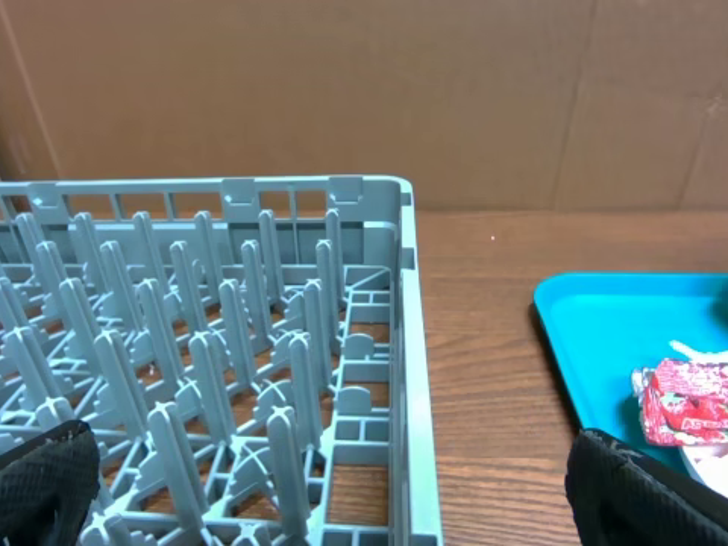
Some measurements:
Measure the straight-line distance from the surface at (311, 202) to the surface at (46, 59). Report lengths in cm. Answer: 41.4
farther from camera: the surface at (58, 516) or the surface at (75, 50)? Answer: surface at (75, 50)
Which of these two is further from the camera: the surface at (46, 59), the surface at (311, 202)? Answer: surface at (46, 59)
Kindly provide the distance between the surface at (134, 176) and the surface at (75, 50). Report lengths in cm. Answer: 16.3
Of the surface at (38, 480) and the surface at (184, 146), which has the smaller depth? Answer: surface at (38, 480)
